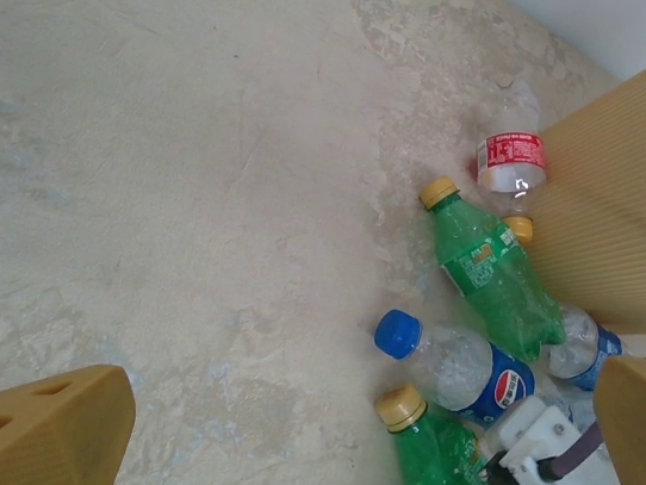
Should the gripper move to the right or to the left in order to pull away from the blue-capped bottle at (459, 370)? Left
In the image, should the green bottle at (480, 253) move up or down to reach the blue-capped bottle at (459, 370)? Down
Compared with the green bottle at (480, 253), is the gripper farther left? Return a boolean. True
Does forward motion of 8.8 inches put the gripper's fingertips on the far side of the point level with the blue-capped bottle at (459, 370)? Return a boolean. True
